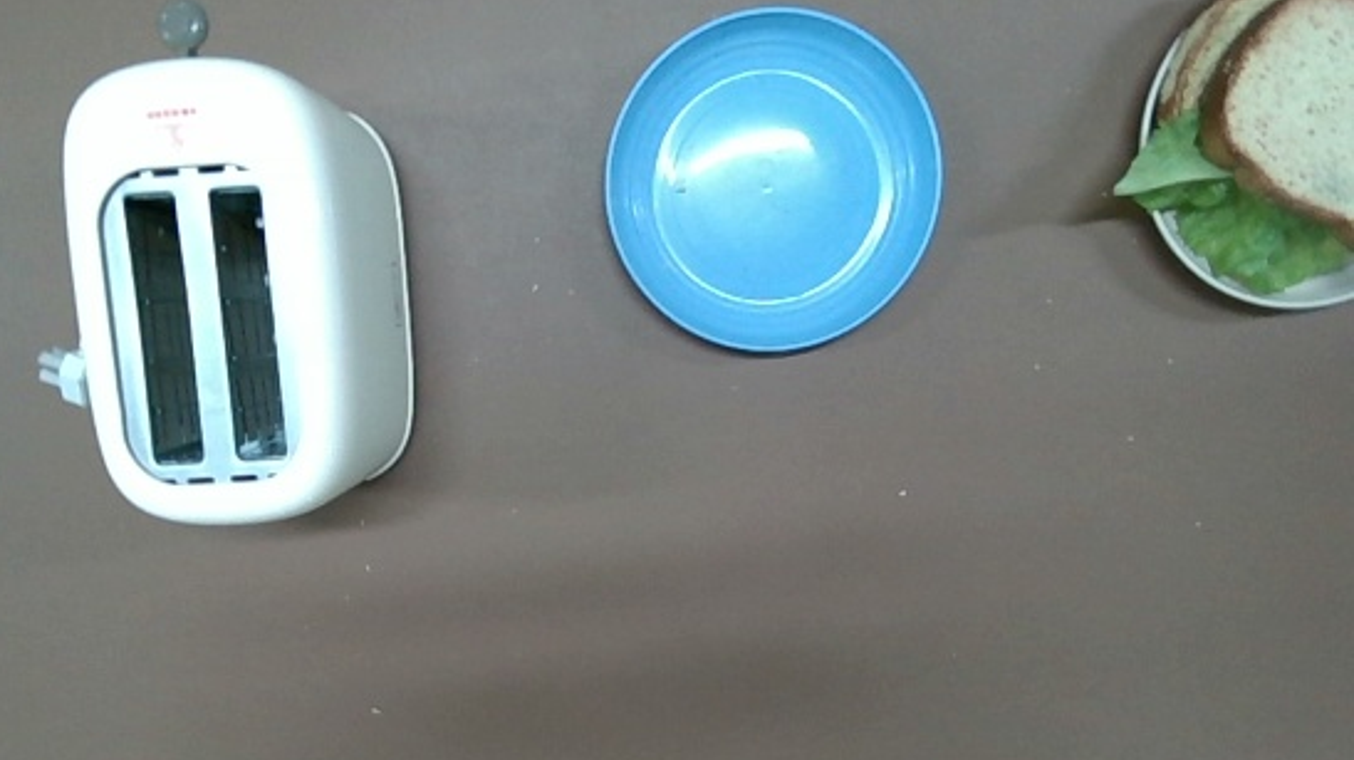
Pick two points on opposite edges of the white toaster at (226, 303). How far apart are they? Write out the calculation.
Actual span ≈ 21.6 cm
Edge pixels: (226, 60), (226, 523)
Span in the image = 523 − 60 = 463 px
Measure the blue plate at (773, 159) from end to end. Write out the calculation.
Actual span ≈ 19.8 cm
Edge pixels: (774, 8), (774, 350)
Span in the image = 350 − 8 = 342 px
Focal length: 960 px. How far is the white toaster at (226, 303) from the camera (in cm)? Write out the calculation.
Depth = focal length × actual span ÷ span in the image = 960 × 21.6 ÷ 463 = 44.8 cm
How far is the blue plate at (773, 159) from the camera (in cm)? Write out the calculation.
Depth = focal length × actual span ÷ span in the image = 960 × 19.8 ÷ 342 = 55.6 cm
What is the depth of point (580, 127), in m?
0.588
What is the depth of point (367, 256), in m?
0.505
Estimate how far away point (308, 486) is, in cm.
46.3
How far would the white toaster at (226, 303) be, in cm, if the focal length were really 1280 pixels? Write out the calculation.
Depth = focal length × actual span ÷ span in the image = 1280 × 21.6 ÷ 463 = 59.7 cm
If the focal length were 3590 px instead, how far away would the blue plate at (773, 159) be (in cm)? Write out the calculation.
Depth = focal length × actual span ÷ span in the image = 3590 × 19.8 ÷ 342 = 207.8 cm
